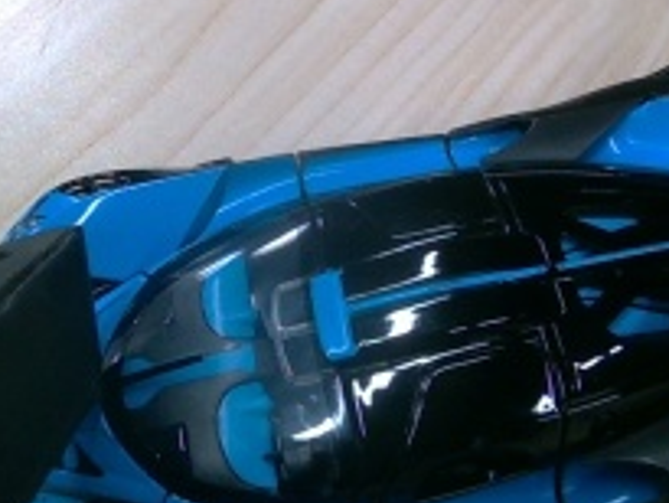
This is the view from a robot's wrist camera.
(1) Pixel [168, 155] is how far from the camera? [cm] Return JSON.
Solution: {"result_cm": 14.1}
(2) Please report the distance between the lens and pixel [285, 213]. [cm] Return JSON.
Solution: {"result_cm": 10.6}
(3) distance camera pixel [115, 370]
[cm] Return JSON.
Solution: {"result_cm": 9.9}
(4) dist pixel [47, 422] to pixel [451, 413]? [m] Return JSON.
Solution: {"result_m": 0.046}
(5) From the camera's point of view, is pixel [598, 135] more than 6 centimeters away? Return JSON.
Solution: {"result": true}
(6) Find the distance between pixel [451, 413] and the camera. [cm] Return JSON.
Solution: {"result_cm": 8.7}
